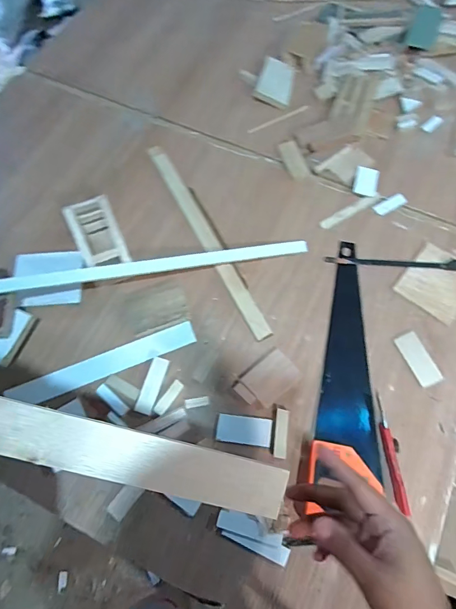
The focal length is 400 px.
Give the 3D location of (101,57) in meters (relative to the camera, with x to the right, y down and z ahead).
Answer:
(-0.300, -0.583, 0.944)

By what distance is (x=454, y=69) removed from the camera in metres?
1.012

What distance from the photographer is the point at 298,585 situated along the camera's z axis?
0.579m

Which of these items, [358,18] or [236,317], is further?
[358,18]

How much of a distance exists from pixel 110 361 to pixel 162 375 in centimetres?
10.5

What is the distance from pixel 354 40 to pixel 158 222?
71.2 cm

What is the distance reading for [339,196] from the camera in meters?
0.839

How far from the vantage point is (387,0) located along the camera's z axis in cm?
108.4

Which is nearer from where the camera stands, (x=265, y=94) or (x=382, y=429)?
(x=382, y=429)

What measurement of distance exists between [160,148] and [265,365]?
1.787 feet

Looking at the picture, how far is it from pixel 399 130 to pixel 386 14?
15.03 inches

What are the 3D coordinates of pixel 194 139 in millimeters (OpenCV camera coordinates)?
(-78, -380, 922)

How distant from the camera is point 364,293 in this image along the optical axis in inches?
29.67

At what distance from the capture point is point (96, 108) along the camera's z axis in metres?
0.943

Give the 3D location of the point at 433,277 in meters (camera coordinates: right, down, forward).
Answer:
(0.393, -0.051, 0.764)

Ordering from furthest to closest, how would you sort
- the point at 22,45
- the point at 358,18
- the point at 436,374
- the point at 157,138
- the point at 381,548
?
the point at 22,45, the point at 358,18, the point at 157,138, the point at 436,374, the point at 381,548

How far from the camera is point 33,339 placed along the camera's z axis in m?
0.721

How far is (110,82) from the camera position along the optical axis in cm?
95.2

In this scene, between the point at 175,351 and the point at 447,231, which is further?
the point at 447,231

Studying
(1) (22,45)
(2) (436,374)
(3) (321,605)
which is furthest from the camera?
(1) (22,45)

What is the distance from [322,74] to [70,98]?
0.611 meters

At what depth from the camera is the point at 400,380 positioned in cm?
68.8

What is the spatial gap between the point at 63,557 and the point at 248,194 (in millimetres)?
1238
